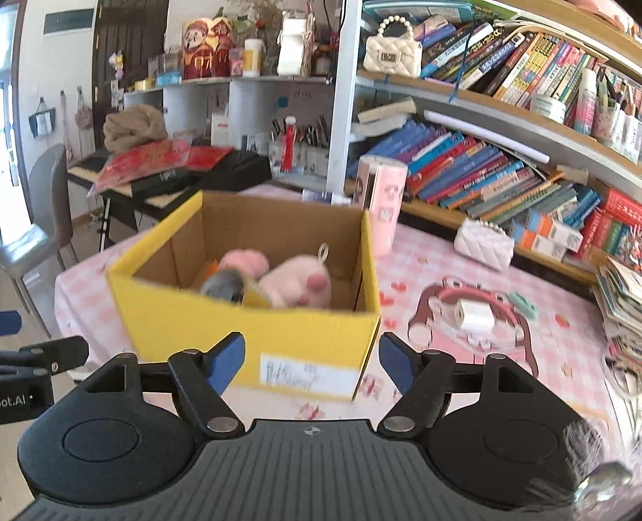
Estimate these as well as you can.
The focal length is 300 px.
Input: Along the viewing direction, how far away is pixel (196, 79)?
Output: 817 millimeters.
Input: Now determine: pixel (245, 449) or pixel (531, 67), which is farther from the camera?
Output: Pixel (531, 67).
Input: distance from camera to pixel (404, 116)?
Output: 603 millimeters.
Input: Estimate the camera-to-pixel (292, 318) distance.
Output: 217 millimeters.
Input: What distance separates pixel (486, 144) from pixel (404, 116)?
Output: 202 millimeters.
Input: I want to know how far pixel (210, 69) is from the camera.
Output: 796 millimeters.
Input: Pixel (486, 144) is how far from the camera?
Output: 548 millimeters.
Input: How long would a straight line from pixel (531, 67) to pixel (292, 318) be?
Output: 699 millimeters.
